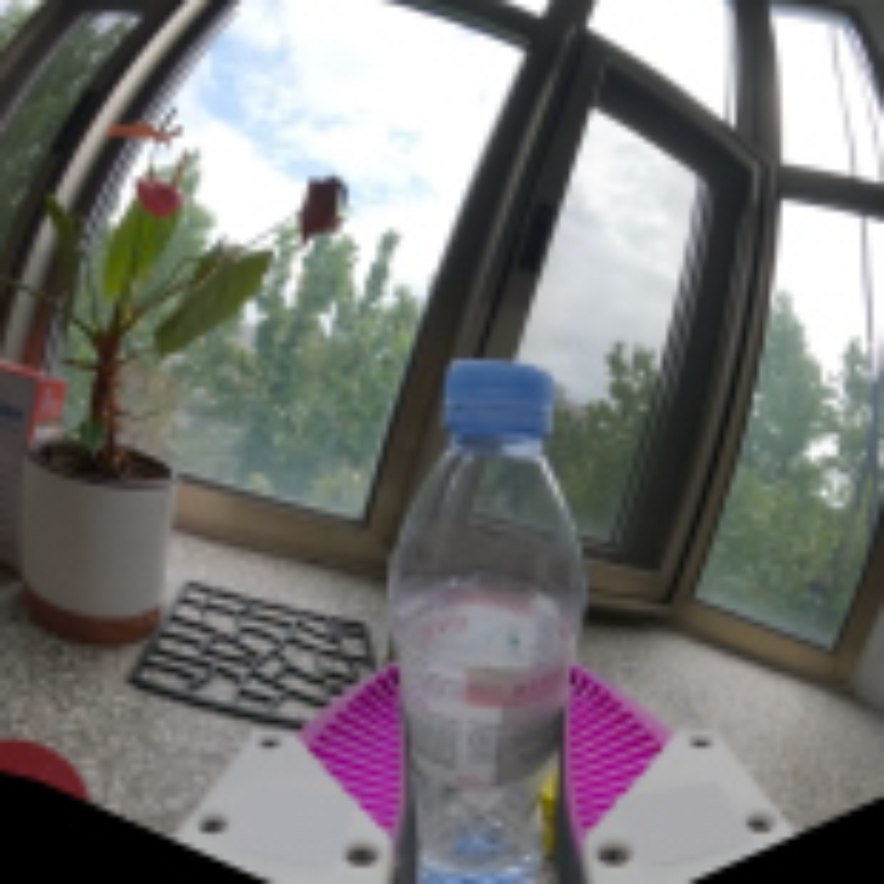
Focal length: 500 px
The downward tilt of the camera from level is 1°.
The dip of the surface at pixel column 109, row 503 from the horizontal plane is 90°.
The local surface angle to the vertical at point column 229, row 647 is 89°.
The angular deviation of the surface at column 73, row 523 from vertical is 2°.
